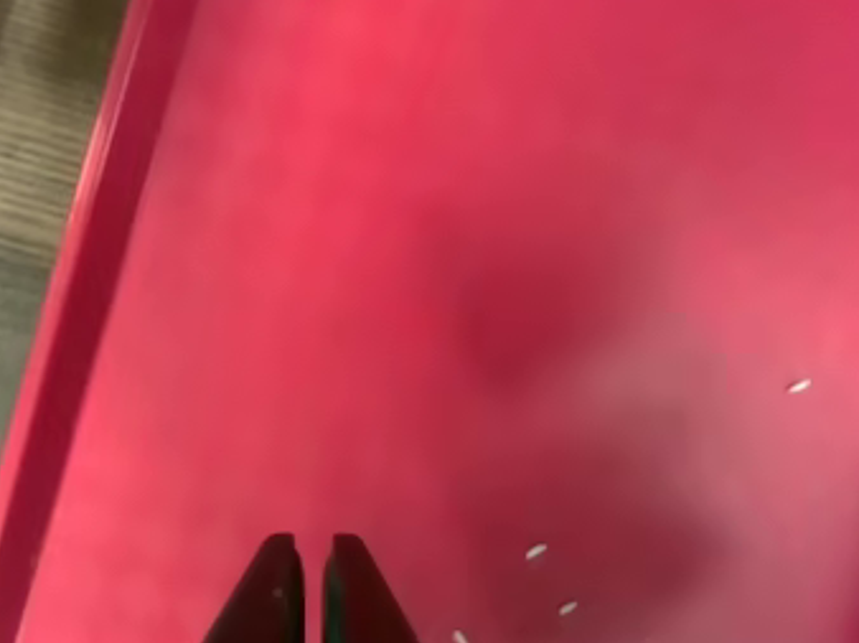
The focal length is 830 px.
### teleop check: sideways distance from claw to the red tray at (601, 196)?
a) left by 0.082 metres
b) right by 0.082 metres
b

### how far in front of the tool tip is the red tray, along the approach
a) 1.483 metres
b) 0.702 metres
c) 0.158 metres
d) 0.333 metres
c

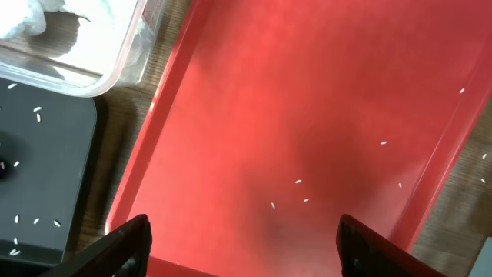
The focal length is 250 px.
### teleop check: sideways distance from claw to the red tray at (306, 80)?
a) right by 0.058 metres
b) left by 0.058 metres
a

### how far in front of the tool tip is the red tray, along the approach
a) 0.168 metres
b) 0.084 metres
a

